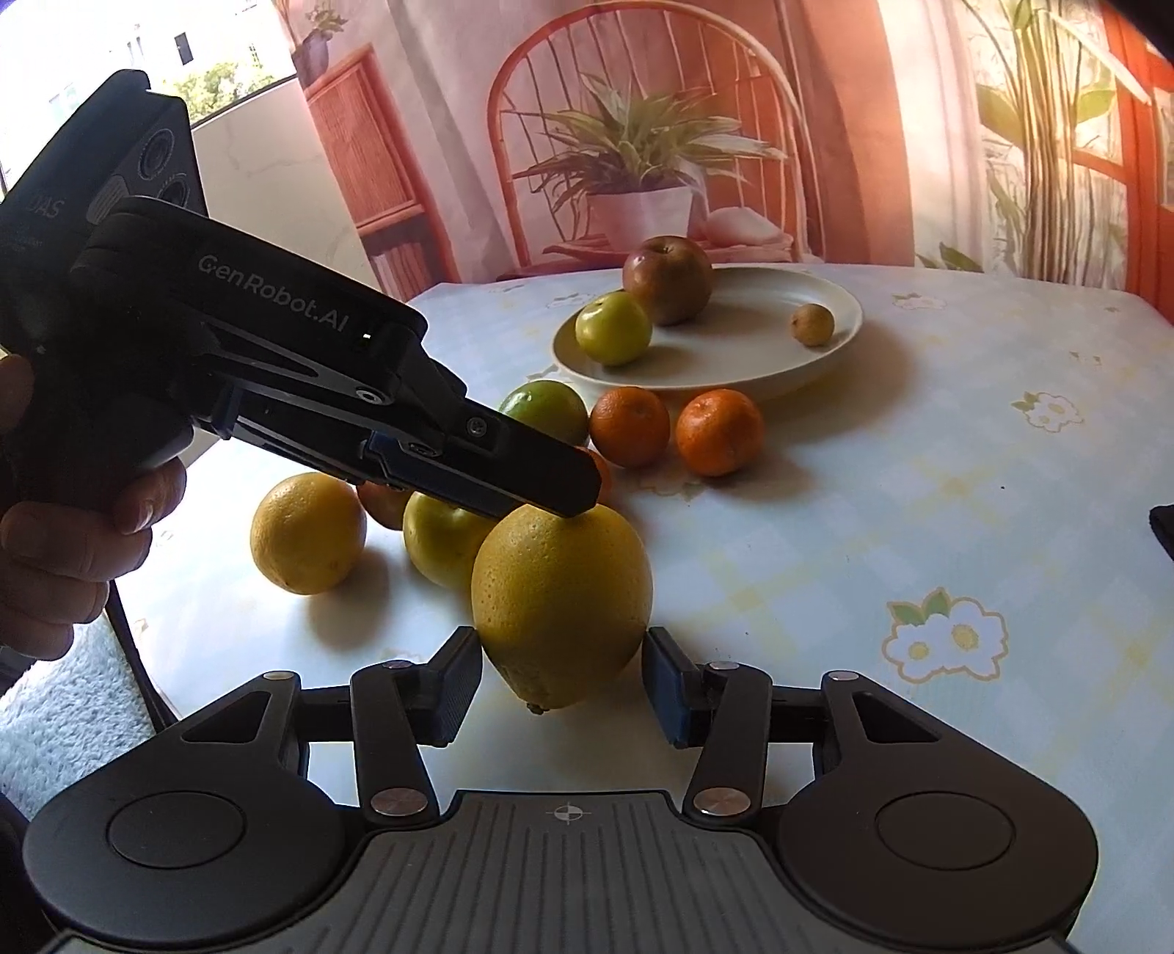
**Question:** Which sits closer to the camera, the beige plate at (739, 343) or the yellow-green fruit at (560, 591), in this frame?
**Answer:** Looks like the yellow-green fruit.

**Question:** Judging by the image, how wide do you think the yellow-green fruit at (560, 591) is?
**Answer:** I'd say 0.046 m.

